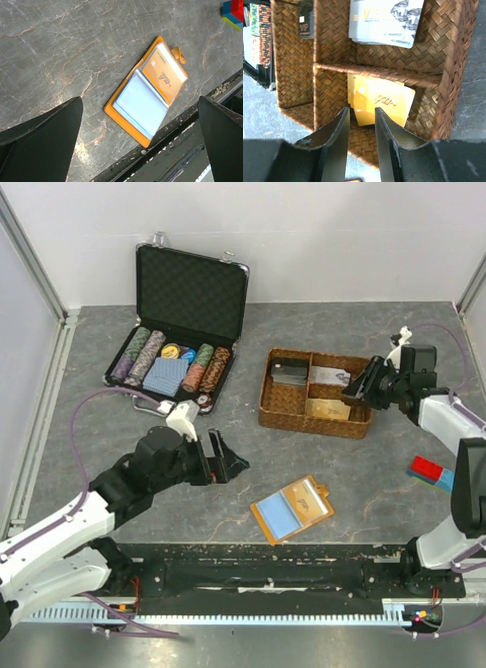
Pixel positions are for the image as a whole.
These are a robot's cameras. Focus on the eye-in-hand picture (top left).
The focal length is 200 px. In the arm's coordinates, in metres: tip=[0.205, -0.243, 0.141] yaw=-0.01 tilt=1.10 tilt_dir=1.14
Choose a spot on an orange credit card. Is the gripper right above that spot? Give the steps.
Orange credit card: pixel (166, 72)
Where the gripper would land: (73, 97)
Offset right in the picture ≈ 0.155 m
Offset up in the picture ≈ 0.039 m
Picture right, in the arm's axes = (cos(yaw), sin(yaw)) = (cos(-0.01), sin(-0.01)) = (1.000, -0.010)
Picture up, in the arm's axes = (-sin(yaw), cos(yaw)) = (0.010, 1.000)
Move = offset right · picture right + offset up · picture up = 0.155 · (1.000, -0.010) + 0.039 · (0.010, 1.000) = (0.155, 0.037) m
Target = tip + move = (0.205, -0.243) + (0.155, 0.037) = (0.360, -0.206) m
Length of the move = √(0.155² + 0.037²) = 0.159 m
Lined up (within 0.02 m)? 0.159 ≥ 0.02, so no
